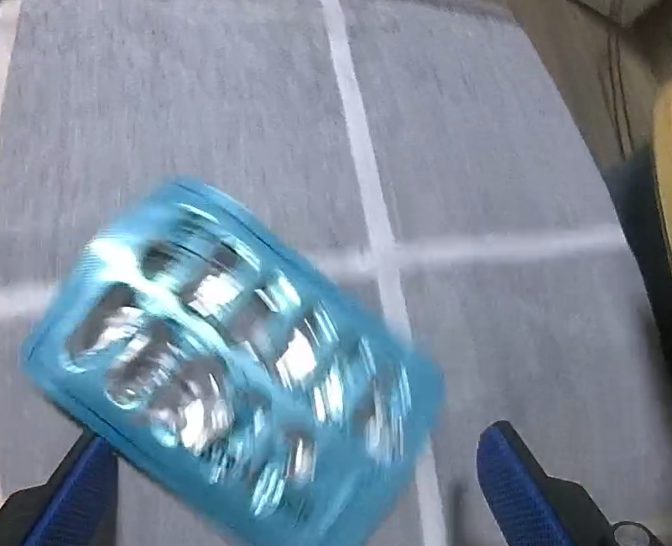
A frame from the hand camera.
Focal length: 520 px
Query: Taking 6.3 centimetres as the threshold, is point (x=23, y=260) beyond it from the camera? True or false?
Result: True.
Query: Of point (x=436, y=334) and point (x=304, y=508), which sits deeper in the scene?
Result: Point (x=436, y=334).
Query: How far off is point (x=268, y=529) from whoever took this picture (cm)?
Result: Approx. 11.0 centimetres.
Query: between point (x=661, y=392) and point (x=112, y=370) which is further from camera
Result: Point (x=661, y=392).
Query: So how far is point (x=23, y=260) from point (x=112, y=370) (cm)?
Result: Approx. 4.1 centimetres.
